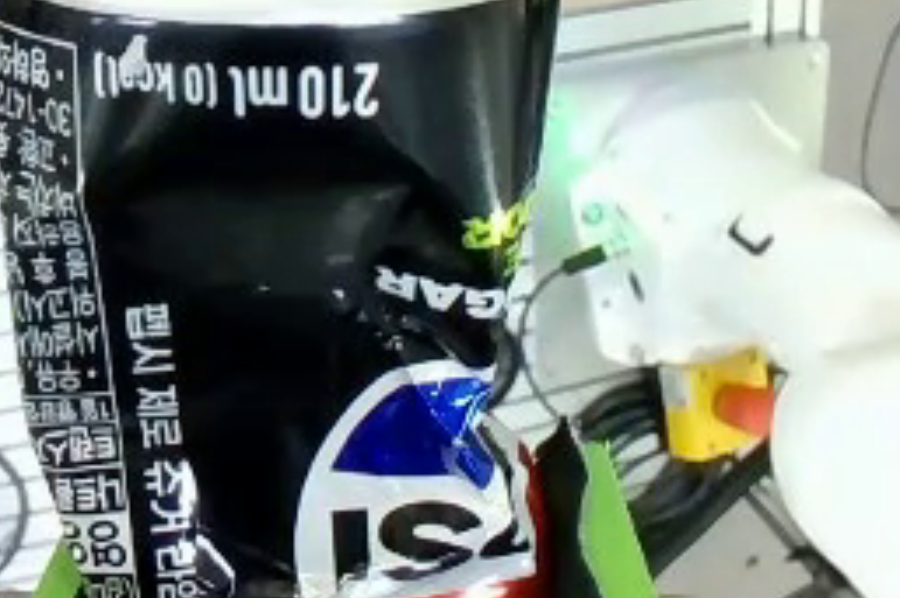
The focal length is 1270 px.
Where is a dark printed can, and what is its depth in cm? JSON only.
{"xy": [274, 68], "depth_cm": 9.6}
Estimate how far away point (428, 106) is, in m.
0.098
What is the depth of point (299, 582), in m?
0.113
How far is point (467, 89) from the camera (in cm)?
9.9
